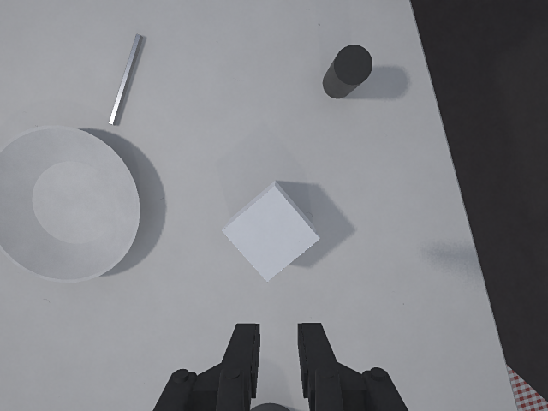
> From the camera's point of view, which is nearer: the cylinder @ (347, 71) or the plate @ (65, 204)?
A. the cylinder
B. the plate
A
> Judging from the image, how far is the plate @ (65, 204) from the cube @ (271, 231)?
A. 99 mm
B. 201 mm
C. 141 mm
B
> How far is the cube @ (271, 231) from me, looking through this camera?
A. 281 mm
B. 137 mm
C. 577 mm
A
> Give me the depth of the spot at pixel (502, 122).
A. 768 mm
B. 310 mm
C. 488 mm
A
> Report the depth value at the spot at pixel (422, 6).
A. 1546 mm
B. 931 mm
B
> Next, the distance between the cylinder @ (347, 71) and the spot at pixel (422, 6).
A. 1236 mm
B. 609 mm
C. 1761 mm
D. 868 mm
D
> The spot at pixel (83, 275) or the spot at pixel (473, 145): which one is nearer the camera?
A. the spot at pixel (83, 275)
B. the spot at pixel (473, 145)
A
